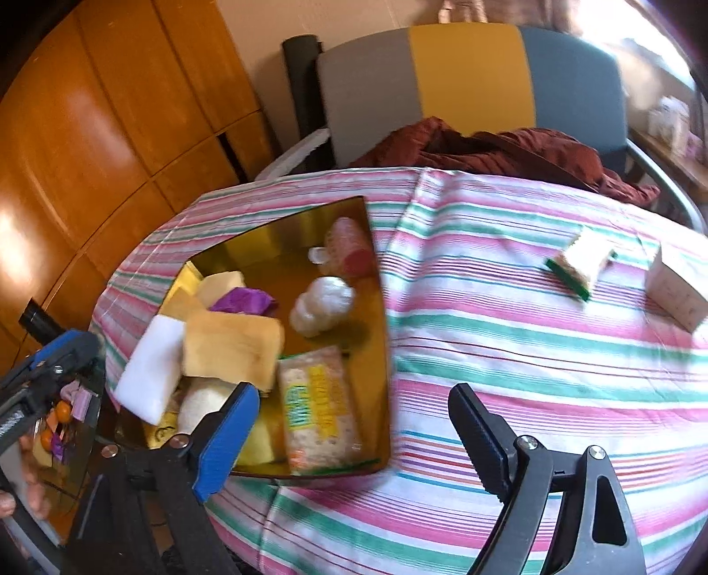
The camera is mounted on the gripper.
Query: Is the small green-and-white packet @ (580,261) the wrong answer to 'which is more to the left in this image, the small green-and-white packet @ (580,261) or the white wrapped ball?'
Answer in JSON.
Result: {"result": "yes"}
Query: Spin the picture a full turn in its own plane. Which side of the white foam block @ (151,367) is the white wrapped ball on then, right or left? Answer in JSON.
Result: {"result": "right"}
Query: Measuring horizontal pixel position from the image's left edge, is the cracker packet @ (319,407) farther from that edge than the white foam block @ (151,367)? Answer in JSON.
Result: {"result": "yes"}
